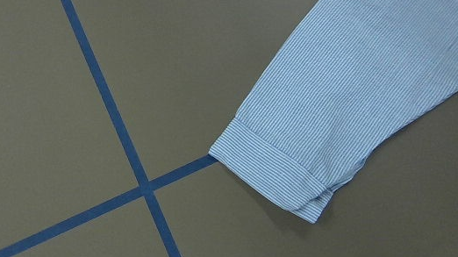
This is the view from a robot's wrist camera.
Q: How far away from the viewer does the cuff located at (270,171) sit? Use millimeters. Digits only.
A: 380
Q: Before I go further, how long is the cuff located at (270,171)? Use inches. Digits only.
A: 4.5
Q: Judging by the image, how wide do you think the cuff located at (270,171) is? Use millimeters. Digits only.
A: 44
